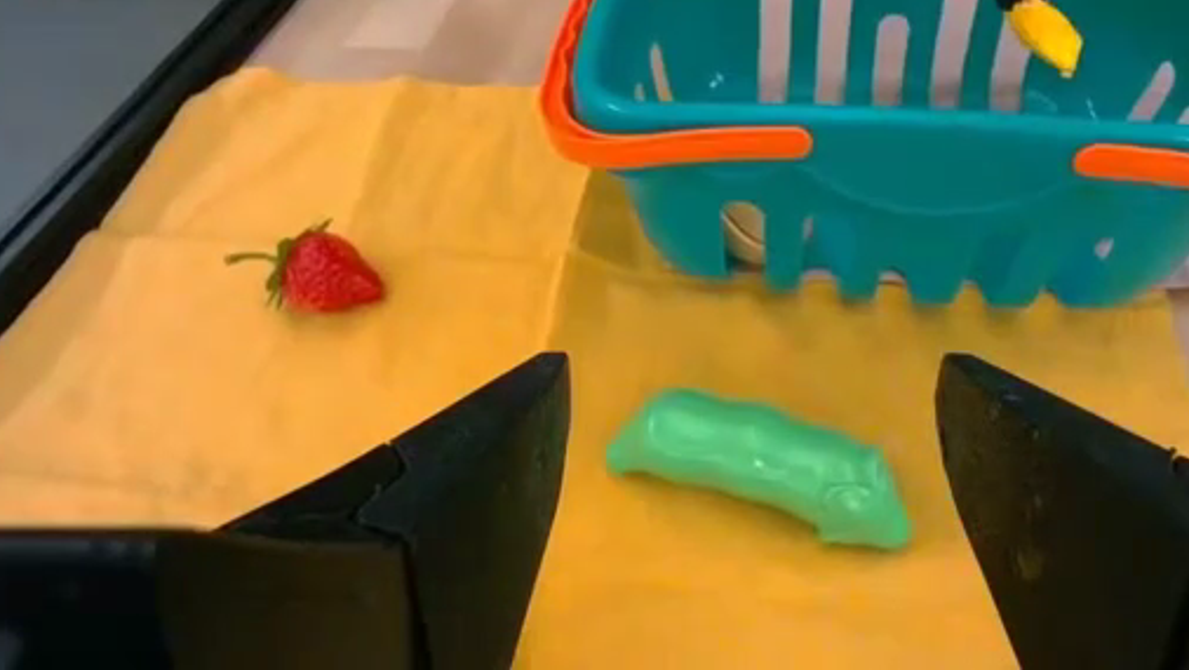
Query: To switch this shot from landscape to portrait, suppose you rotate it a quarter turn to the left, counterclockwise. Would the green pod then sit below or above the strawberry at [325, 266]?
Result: above
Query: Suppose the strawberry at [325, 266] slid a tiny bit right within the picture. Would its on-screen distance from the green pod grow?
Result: no
